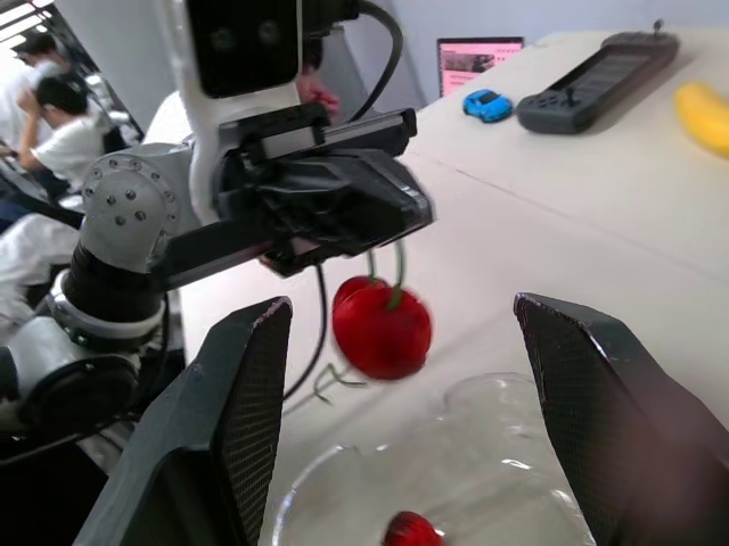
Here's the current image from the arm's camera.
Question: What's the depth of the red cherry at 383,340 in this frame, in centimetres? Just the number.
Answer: 14.6

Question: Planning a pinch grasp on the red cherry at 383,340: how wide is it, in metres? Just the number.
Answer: 0.033

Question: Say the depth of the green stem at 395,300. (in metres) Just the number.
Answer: 0.148

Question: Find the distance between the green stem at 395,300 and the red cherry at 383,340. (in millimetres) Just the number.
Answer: 14

